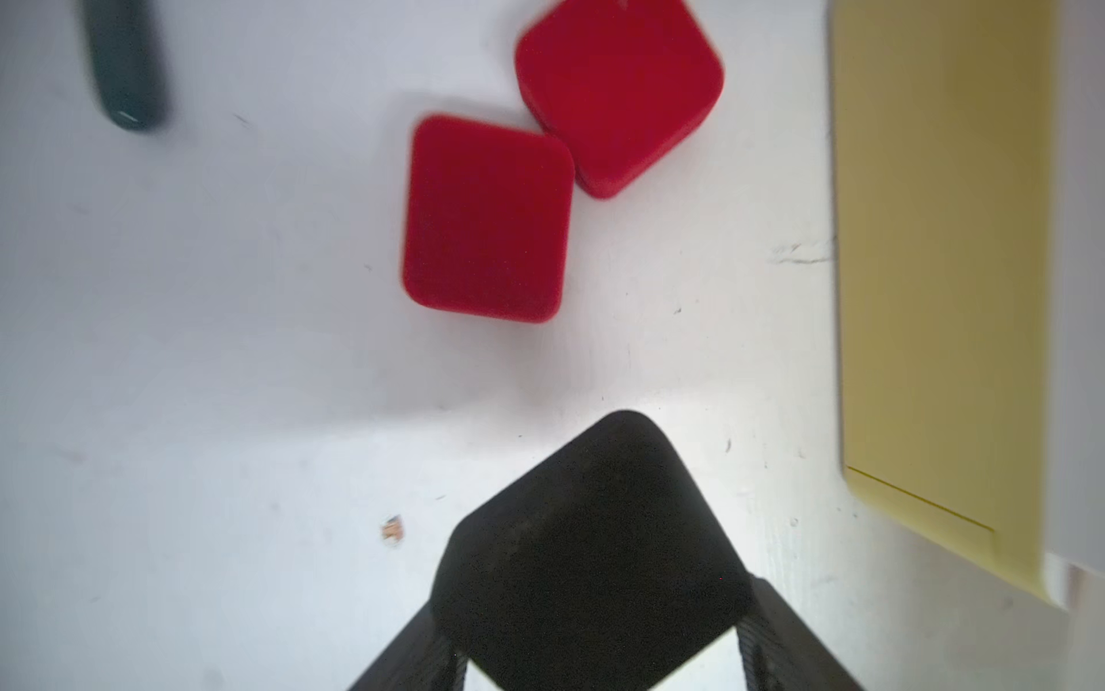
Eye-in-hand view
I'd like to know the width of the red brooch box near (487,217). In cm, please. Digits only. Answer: 5.5
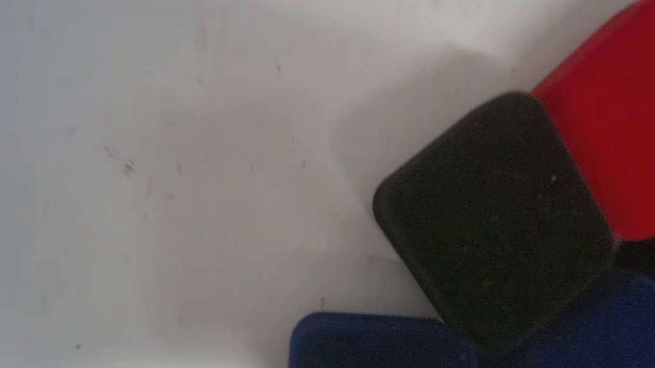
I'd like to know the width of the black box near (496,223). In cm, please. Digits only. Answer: 5.8
